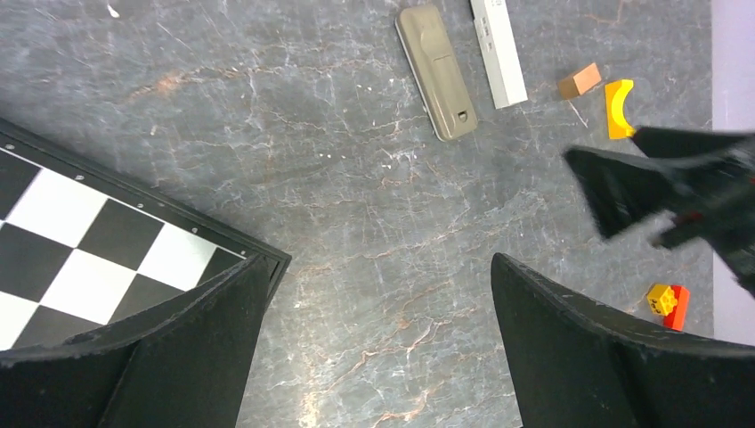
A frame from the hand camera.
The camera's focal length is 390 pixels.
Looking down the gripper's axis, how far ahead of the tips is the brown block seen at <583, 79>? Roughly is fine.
~34 cm
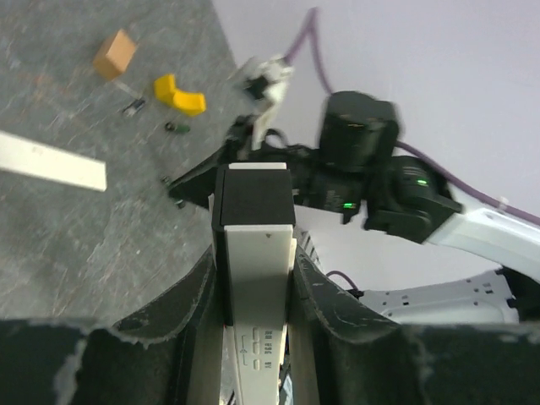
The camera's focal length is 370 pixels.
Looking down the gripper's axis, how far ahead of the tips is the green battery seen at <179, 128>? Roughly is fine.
~30 cm
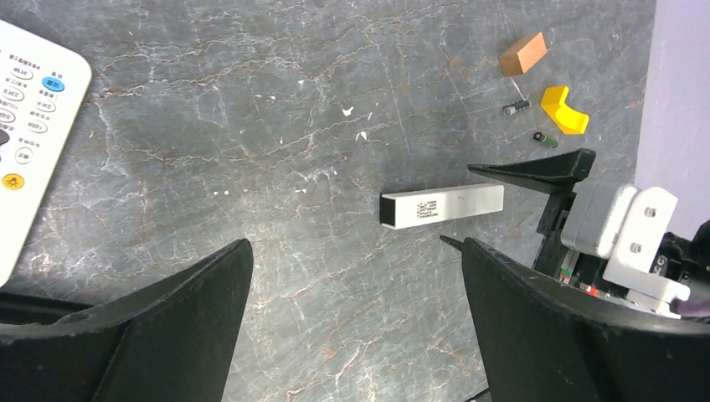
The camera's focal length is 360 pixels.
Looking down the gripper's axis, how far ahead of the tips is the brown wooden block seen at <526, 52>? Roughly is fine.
~29 cm
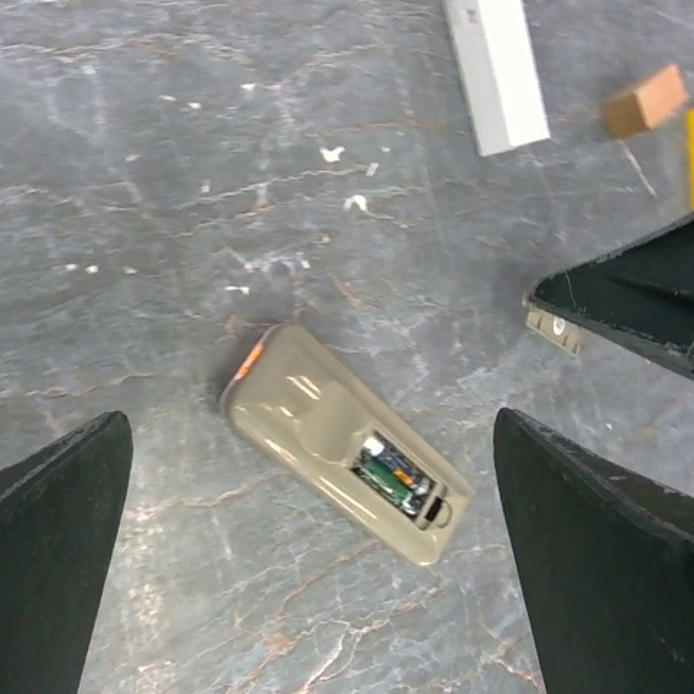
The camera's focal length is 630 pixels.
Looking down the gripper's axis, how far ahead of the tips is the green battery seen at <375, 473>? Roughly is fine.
~5 cm
